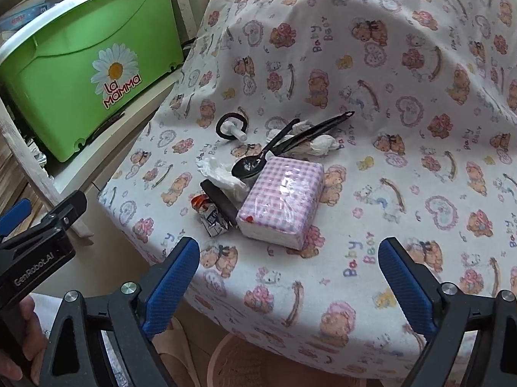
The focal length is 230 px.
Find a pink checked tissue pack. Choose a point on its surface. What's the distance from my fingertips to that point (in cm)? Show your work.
Where the fingertips would meet: pixel (291, 238), depth ≈ 12.9 cm
Pink checked tissue pack: pixel (282, 203), depth ≈ 17.5 cm
Ahead = object depth − fingertip depth = 17.5 − 12.9 = 4.6 cm
Right of the fingertips ≈ -0.6 cm
Down from the fingertips ≈ -1.4 cm
Distance = √(ahead² + right² + down²) = √(4.6² + (-0.6)² + (-1.4)²) = 4.8 cm
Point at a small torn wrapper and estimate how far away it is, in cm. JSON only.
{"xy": [210, 218], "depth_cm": 19.3}
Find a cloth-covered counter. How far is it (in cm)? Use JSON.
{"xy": [423, 161], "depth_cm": 21.9}
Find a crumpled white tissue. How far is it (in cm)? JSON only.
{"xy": [221, 172], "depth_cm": 19.6}
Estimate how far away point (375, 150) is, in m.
0.238
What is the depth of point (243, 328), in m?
0.245
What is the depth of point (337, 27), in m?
0.206
